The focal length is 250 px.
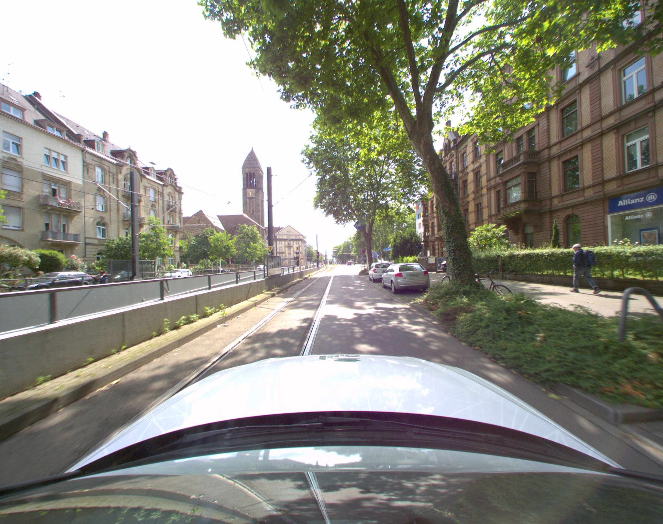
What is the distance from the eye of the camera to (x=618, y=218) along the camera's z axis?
47.6ft

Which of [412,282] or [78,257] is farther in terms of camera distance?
[78,257]

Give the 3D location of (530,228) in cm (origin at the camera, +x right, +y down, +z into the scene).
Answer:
(1607, -263, 2048)

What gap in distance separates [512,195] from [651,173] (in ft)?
27.8

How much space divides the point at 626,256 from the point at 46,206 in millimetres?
43852

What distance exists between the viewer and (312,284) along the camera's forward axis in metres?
17.9

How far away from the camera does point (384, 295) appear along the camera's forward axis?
11323mm

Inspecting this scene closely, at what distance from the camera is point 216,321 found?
6215 millimetres

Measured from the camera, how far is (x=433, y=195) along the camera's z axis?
27.4 ft

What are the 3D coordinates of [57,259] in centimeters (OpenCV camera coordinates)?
(-2646, -11, 2357)

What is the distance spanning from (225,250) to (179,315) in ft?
139

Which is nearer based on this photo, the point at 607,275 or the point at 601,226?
the point at 607,275

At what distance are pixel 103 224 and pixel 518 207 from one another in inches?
1855

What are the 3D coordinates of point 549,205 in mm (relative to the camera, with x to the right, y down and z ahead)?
(15767, -3993, 18302)

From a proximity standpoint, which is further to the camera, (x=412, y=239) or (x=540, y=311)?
(x=412, y=239)

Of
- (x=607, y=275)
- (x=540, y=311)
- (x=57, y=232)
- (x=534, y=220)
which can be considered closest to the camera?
(x=540, y=311)

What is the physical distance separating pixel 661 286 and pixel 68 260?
4055 cm

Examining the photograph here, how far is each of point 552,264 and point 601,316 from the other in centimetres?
968

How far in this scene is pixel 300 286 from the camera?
54.2ft

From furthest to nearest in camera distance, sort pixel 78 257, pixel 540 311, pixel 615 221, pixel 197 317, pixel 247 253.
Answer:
pixel 247 253
pixel 78 257
pixel 615 221
pixel 197 317
pixel 540 311

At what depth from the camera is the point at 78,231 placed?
96.5 ft

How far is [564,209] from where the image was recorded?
17.3 m

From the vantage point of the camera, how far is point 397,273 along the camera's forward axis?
11468 millimetres
